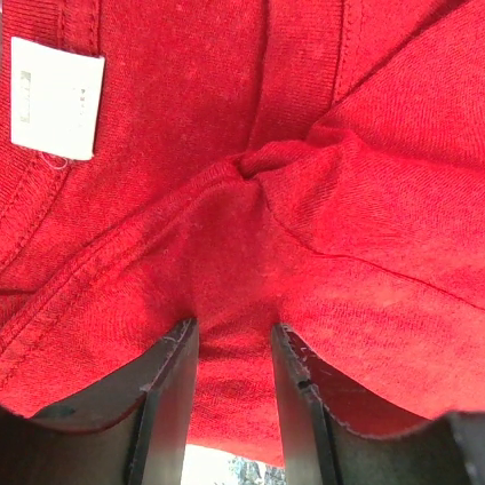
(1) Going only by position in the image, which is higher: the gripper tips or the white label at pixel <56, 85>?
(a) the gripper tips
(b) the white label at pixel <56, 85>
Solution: b
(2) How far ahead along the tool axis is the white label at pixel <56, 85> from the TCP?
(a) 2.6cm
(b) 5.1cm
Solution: a
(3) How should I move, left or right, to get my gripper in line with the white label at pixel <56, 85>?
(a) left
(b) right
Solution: a
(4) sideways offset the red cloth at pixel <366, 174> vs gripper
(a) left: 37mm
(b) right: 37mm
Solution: b
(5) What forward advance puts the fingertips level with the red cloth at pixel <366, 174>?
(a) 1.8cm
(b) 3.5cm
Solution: a
